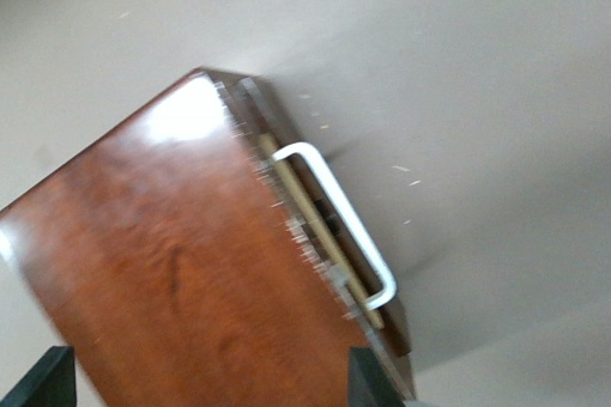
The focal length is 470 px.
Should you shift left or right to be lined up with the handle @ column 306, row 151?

Right, judging by the image.

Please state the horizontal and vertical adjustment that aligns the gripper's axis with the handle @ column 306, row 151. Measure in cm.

Go 6.5cm right and 6.9cm up.

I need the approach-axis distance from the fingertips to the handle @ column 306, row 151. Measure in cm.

Close to 24.6cm.

